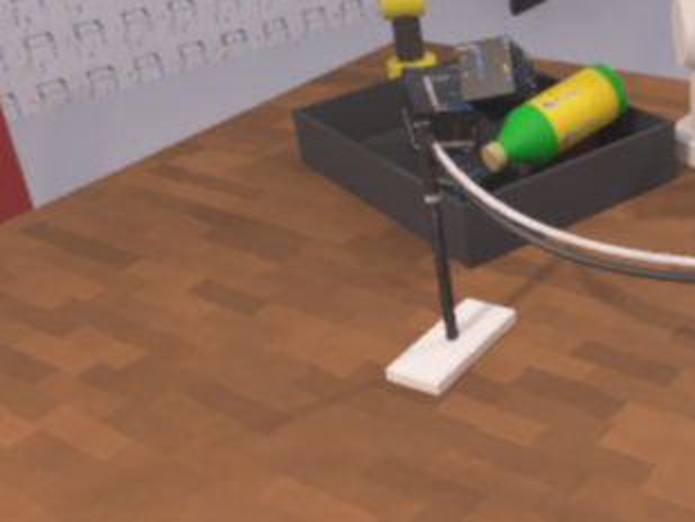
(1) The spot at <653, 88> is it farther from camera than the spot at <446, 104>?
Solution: Yes.
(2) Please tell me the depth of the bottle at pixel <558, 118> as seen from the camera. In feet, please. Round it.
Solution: 4
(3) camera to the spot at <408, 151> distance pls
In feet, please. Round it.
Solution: 5
